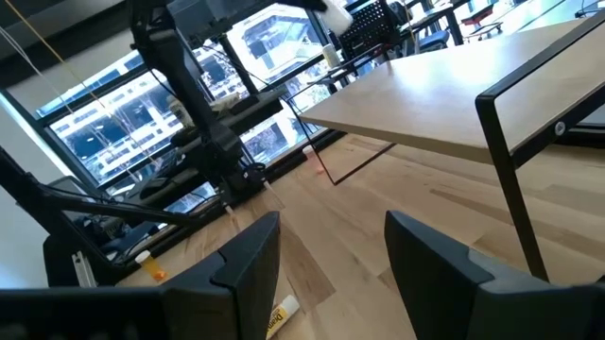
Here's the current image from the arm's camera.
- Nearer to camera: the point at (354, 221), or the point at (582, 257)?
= point at (582, 257)
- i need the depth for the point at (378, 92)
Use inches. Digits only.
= 15.8
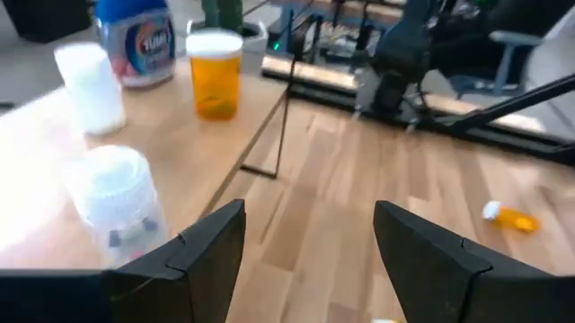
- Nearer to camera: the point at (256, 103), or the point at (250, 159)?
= point at (256, 103)
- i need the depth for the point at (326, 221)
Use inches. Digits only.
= 15.0
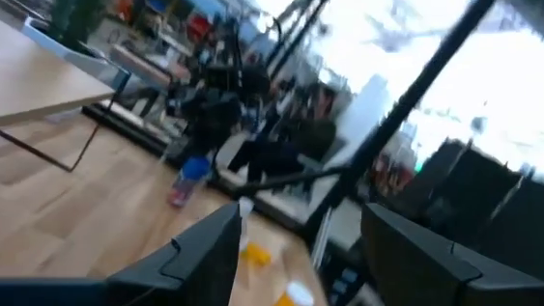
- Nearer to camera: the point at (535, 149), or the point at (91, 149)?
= point at (91, 149)
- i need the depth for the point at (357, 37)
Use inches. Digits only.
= 143.3
